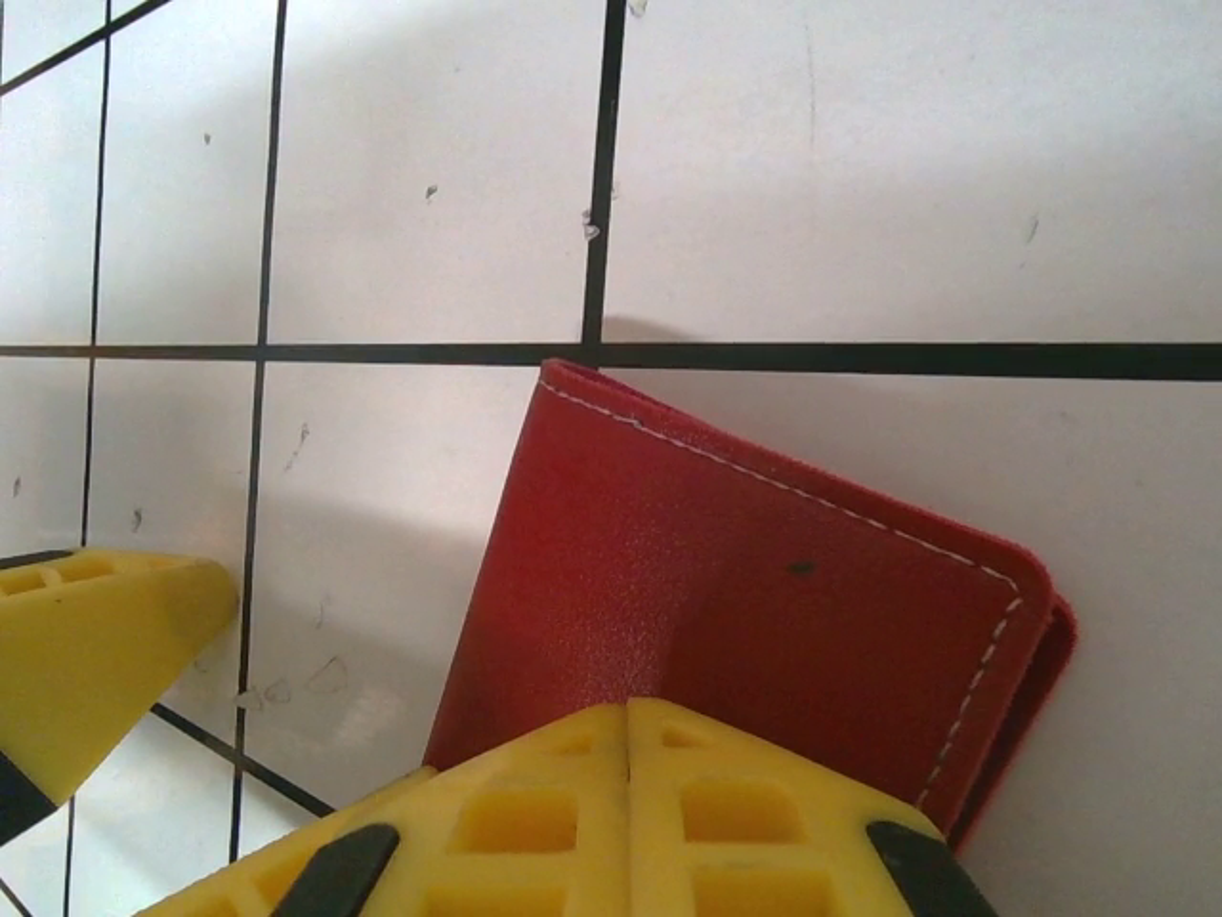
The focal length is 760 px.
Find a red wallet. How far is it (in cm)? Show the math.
Location: (676, 562)
Endpoints: (485, 560), (1030, 723)
Span in the image = √((1030 − 485)² + (723 − 560)²) = 569 px
True span ≈ 7.7 cm
Depth = focal length × true span ÷ span in the image = 760 × 7.7 ÷ 569 = 10.3 cm
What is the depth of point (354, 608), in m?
0.159
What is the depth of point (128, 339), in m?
0.223
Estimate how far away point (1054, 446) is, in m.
0.085
